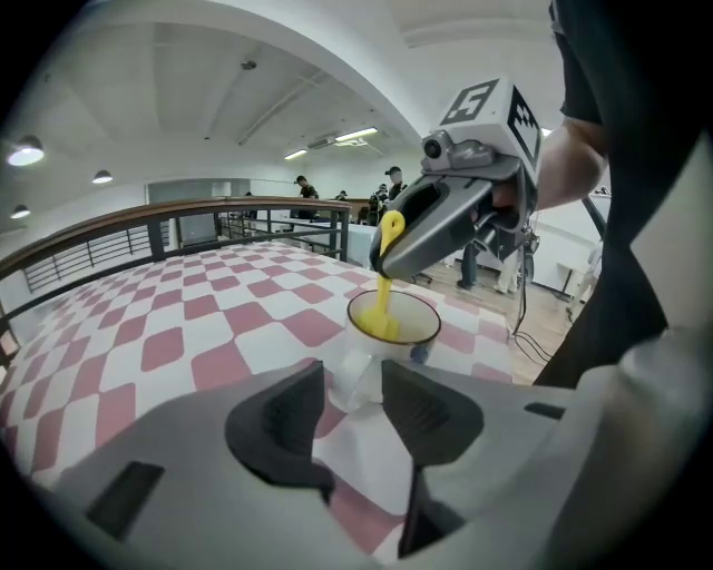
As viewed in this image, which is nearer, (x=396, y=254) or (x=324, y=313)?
(x=396, y=254)

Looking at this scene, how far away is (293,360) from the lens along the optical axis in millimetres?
180

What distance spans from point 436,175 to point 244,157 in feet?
21.549

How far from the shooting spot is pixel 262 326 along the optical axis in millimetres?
228

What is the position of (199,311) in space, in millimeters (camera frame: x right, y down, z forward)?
(-271, 55, 235)

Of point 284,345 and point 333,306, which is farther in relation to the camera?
point 333,306

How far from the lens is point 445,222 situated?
99mm

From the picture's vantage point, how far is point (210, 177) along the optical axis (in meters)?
3.633

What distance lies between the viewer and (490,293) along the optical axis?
7.525ft

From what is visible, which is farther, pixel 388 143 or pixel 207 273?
pixel 388 143

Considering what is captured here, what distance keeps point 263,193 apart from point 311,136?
2457 mm

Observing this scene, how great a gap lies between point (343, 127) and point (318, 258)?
498.9 cm

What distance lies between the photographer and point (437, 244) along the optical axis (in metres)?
0.107

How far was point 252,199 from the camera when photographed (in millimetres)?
767

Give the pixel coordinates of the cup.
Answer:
(420, 325)

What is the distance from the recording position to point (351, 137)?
3.311 m

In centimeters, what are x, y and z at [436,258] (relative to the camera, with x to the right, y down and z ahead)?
(6.1, -1.6, 11.4)

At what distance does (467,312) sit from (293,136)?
19.986 ft
